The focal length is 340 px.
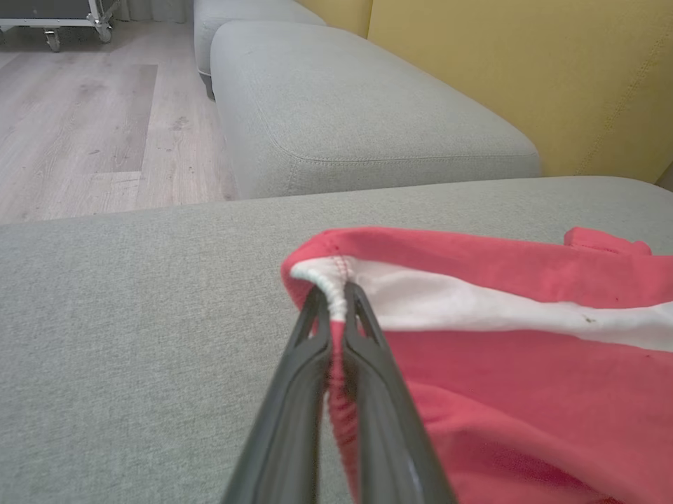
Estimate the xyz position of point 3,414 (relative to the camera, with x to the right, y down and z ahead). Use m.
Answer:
(-0.166, 0.081, 0.157)

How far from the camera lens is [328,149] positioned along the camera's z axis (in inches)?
20.97

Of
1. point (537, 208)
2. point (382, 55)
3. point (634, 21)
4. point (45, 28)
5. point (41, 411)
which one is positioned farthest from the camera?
point (45, 28)

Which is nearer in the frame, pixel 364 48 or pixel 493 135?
pixel 493 135

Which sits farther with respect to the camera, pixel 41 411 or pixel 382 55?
pixel 382 55

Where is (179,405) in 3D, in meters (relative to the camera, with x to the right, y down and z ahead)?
(-0.081, 0.080, 0.172)

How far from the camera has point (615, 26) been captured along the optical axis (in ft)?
1.940

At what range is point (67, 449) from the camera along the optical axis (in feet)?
0.491

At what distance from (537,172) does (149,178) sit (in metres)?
1.030

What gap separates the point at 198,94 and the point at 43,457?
177.5 cm

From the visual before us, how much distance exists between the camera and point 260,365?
194 millimetres

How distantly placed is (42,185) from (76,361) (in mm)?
1047

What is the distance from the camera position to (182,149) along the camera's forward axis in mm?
1197

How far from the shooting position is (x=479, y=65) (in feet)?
2.902

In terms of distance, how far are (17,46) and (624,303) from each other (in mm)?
2863

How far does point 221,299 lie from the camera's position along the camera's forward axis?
0.228m

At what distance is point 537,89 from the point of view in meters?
0.735

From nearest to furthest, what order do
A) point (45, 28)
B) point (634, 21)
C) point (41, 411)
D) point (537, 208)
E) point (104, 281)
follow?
point (41, 411) → point (104, 281) → point (537, 208) → point (634, 21) → point (45, 28)

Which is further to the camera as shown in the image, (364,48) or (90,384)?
(364,48)

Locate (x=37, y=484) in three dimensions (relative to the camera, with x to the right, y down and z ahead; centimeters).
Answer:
(-13.1, 10.2, 13.8)

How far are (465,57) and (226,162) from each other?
0.787m

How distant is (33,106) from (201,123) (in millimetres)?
651

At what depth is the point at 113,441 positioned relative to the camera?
6.10 inches
